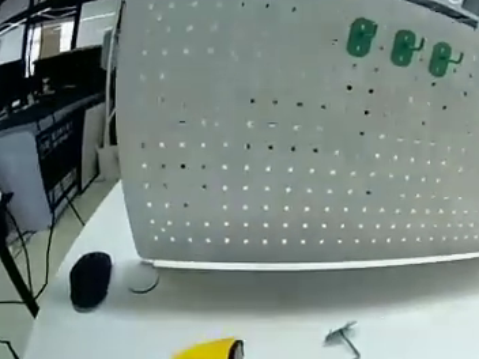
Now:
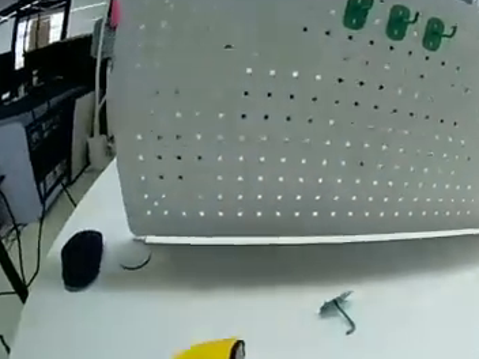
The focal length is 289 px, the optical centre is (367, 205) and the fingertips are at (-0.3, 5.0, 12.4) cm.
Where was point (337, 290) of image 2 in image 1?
[343, 318]
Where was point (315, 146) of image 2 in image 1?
[320, 174]
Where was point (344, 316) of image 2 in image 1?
[349, 345]
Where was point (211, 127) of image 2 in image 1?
[216, 155]
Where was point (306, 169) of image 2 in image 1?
[312, 197]
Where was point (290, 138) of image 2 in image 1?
[295, 167]
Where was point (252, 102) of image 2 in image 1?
[256, 131]
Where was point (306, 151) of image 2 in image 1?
[312, 180]
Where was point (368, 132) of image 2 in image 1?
[374, 160]
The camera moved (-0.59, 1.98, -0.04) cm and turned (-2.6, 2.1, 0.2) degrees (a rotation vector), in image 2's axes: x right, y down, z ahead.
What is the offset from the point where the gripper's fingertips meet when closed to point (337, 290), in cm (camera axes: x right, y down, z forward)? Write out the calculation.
Match in image 1: (343, 318)
Lens distortion: too large to triangulate
Depth by eye ≈ 34.6 cm
Right of the camera ≈ -3.6 cm
Down from the camera ≈ 10.4 cm
Offset = (right, down, depth) - fingertips = (-3.6, 10.4, 34.6) - (-0.3, 5.0, 12.4) = (-3.3, 5.4, 22.2) cm
If I closed now, would that point be between the fingertips? no
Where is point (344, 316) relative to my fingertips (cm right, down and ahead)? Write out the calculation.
Match in image 1: (349, 345)
Lens distortion: too large to triangulate
Depth by eye ≈ 31.2 cm
Right of the camera ≈ -2.5 cm
Down from the camera ≈ 12.6 cm
Offset = (right, down, depth) - fingertips = (-2.5, 12.6, 31.2) - (-0.3, 5.0, 12.4) = (-2.2, 7.6, 18.8) cm
If I closed now, would that point be between the fingertips? no
